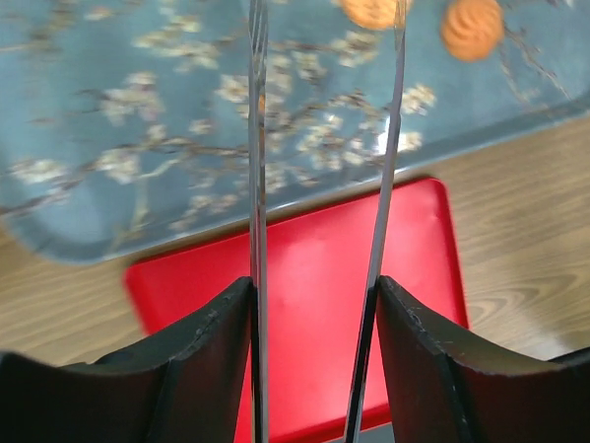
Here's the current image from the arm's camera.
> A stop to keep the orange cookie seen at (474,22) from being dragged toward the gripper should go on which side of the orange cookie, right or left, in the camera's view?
left
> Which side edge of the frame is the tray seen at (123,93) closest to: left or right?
left
